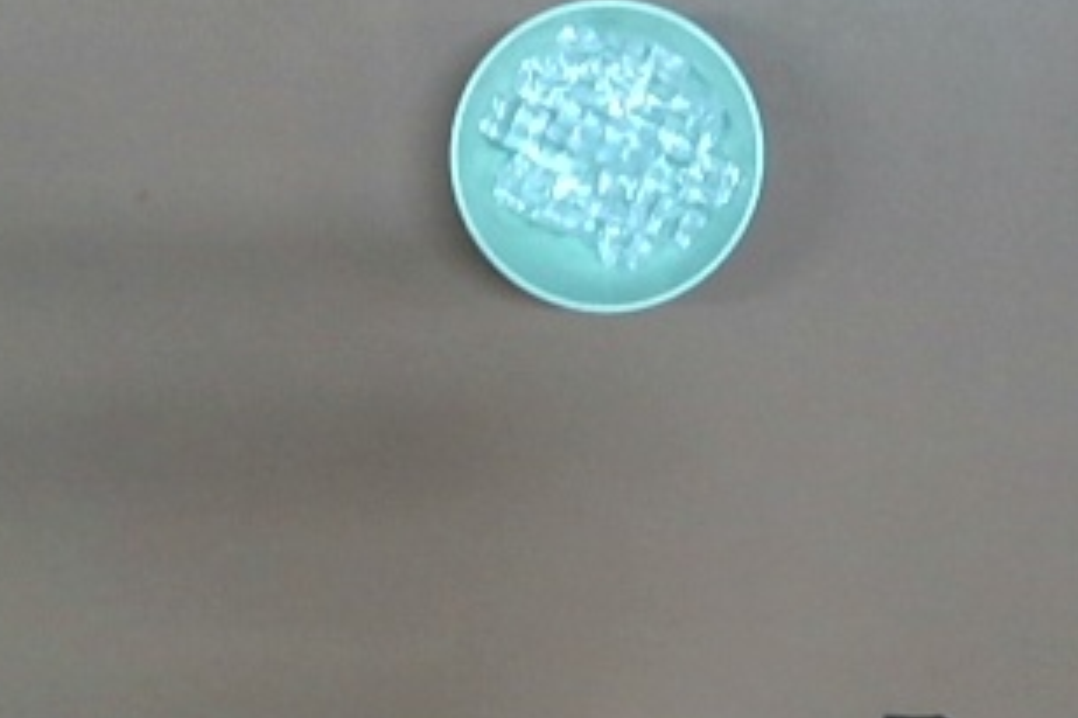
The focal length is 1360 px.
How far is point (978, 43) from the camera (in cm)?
62.4
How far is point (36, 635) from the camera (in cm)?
67.8
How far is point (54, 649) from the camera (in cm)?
67.9
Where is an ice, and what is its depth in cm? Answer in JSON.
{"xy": [603, 148], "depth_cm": 61.0}
